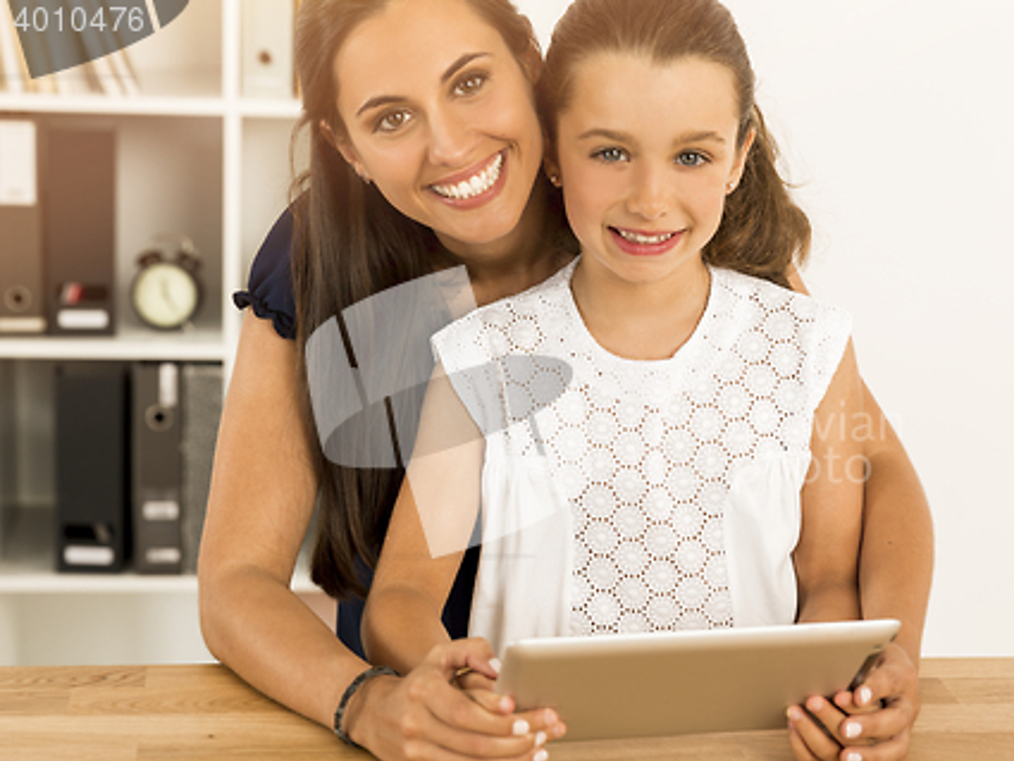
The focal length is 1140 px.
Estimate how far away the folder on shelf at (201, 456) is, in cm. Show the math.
Opposite edges: (196, 364), (194, 573)
Actual size: about 39.7 cm
Apparent size = sqrt((196 - 194)^2 + (573 - 364)^2) = 209 px
Distance from the camera = focal length * actual size / apparent size = 1140 * 39.7 / 209 = 216.5 cm
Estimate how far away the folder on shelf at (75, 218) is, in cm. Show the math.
Opposite edges: (78, 128), (78, 333)
Actual size: about 38.2 cm
Apparent size = 333 - 128 = 205 px
Distance from the camera = focal length * actual size / apparent size = 1140 * 38.2 / 205 = 212.4 cm
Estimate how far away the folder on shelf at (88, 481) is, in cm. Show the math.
Opposite edges: (93, 363), (92, 572)
Actual size: about 39.5 cm
Apparent size = sqrt((93 - 92)^2 + (572 - 363)^2) = 209 px
Distance from the camera = focal length * actual size / apparent size = 1140 * 39.5 / 209 = 215.5 cm
